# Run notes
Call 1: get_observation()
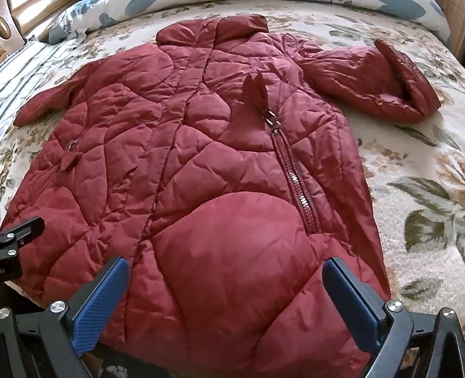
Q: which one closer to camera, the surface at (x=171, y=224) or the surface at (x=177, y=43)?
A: the surface at (x=171, y=224)
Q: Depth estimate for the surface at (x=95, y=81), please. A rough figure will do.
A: 14 inches
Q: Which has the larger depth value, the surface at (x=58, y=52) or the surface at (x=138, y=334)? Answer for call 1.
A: the surface at (x=58, y=52)
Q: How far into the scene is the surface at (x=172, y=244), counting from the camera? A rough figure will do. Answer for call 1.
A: 8 inches
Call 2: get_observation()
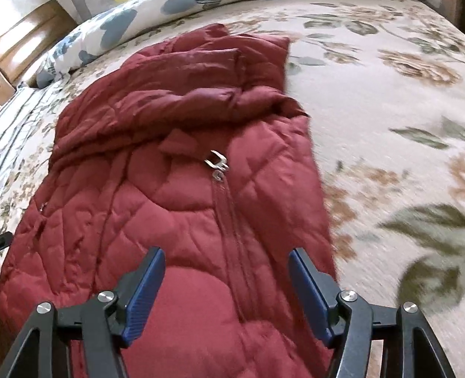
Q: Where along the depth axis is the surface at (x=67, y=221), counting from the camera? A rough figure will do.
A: 10 inches
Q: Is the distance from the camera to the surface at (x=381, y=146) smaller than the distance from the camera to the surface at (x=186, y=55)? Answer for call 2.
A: yes
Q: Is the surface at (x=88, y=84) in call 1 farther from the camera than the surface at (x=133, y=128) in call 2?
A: yes
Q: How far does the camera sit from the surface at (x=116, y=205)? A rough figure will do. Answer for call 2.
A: 9 inches
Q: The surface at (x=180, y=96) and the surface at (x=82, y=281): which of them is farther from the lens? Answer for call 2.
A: the surface at (x=180, y=96)
